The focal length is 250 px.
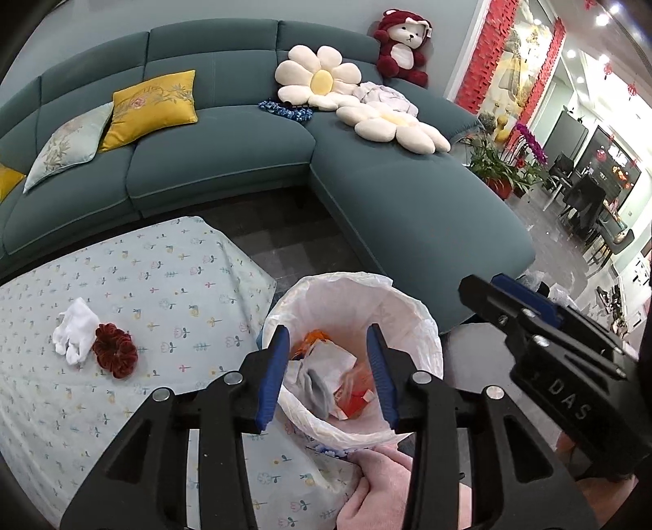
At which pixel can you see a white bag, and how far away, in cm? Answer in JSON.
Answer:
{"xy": [412, 310], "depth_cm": 37.5}

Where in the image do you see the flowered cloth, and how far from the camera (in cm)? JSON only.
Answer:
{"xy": [143, 285], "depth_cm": 32.3}

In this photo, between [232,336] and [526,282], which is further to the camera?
[526,282]

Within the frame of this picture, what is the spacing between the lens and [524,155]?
5.457ft

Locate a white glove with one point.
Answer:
[75,326]

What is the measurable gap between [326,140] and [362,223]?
399mm

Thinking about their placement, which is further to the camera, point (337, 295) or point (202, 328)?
point (337, 295)

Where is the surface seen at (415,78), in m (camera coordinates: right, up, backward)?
(0.604, 1.271, -1.288)

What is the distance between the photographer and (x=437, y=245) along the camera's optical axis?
1.913 ft

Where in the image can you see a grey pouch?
(318, 385)

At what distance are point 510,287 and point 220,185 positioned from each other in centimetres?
86.3

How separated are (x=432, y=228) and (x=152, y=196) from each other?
86.2 centimetres

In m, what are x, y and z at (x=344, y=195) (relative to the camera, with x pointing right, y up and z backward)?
(0.053, 0.212, -0.743)

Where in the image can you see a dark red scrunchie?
(115, 350)

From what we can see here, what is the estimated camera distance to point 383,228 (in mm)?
636

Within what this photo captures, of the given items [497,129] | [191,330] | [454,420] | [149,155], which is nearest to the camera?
[454,420]

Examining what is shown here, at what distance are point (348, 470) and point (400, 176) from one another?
76.9 cm

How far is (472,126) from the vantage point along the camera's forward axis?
1.093m

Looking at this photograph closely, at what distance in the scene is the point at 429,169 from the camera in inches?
31.26

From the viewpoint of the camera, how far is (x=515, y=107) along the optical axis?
5.006 ft

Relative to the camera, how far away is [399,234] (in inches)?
23.96

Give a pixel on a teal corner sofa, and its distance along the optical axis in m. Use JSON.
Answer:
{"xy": [399, 196], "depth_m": 0.671}

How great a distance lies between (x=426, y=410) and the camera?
6.3 cm
